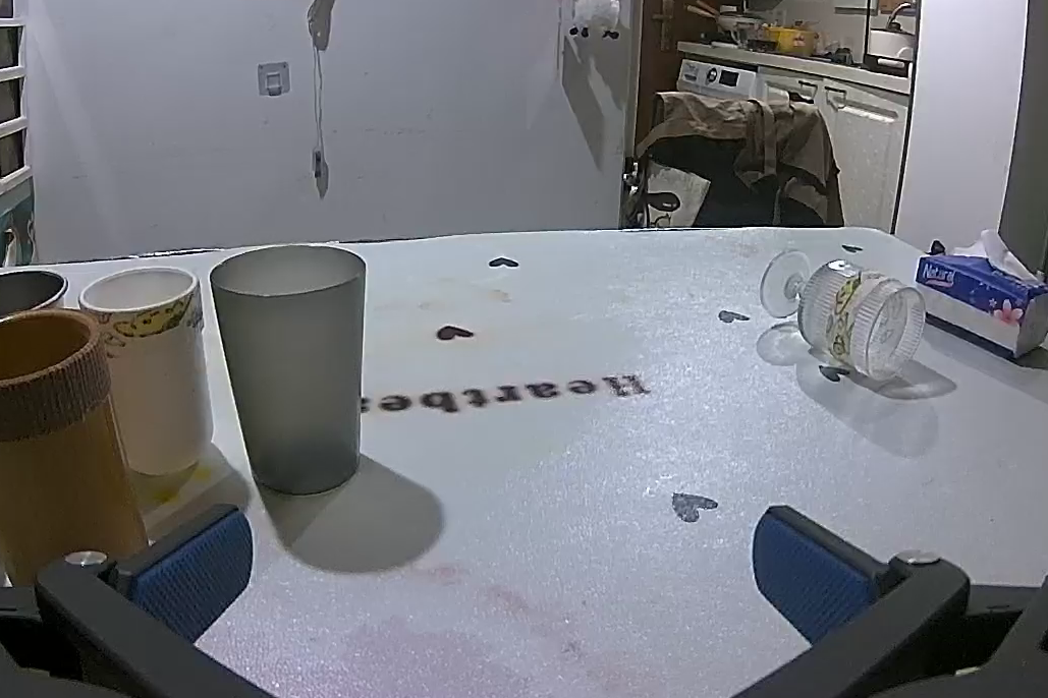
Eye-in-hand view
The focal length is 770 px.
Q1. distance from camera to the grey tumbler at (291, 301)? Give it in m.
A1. 0.333m.

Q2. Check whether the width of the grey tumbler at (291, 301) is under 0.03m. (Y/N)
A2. N.

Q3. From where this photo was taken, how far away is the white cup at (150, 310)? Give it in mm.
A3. 335mm.

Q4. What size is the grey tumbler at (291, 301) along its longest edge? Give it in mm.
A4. 126mm.

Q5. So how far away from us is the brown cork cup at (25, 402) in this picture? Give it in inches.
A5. 8.9in.

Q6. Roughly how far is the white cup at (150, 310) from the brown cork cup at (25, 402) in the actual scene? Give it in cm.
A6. 11.4cm.

